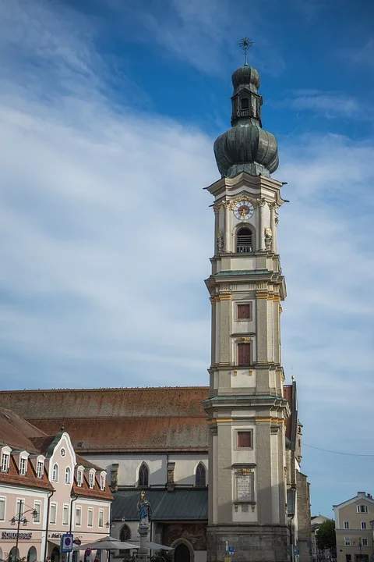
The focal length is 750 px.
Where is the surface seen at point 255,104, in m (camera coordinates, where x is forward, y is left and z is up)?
(58.91, -5.41, 13.78)

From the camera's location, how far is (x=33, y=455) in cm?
4488

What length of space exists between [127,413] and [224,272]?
18.3 m

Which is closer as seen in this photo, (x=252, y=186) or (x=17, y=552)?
(x=17, y=552)

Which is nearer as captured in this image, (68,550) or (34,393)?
(68,550)

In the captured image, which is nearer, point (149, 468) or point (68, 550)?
point (68, 550)

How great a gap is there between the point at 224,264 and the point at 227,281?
63.7 inches

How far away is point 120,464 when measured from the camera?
61.1 metres

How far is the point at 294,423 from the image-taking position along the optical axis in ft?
215

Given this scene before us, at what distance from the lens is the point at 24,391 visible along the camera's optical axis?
67.9m

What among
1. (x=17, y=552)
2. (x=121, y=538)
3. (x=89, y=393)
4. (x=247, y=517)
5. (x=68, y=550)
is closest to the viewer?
(x=68, y=550)

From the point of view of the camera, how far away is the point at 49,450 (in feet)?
155

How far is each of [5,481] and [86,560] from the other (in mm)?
11294

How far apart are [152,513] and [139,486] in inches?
214

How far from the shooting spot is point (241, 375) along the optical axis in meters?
50.0

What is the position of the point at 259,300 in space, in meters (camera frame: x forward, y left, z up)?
(51.28, -4.97, -1.36)

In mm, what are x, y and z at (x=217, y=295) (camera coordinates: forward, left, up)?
(52188, -2138, -1002)

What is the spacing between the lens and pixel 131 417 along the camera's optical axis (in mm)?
63656

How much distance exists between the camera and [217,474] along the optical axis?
48.1m

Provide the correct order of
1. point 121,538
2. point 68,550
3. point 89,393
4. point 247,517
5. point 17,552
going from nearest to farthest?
1. point 68,550
2. point 17,552
3. point 247,517
4. point 121,538
5. point 89,393

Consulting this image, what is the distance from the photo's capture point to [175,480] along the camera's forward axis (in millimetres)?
59812

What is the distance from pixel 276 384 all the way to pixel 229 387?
3157 mm

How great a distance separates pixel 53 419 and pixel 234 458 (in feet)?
71.7
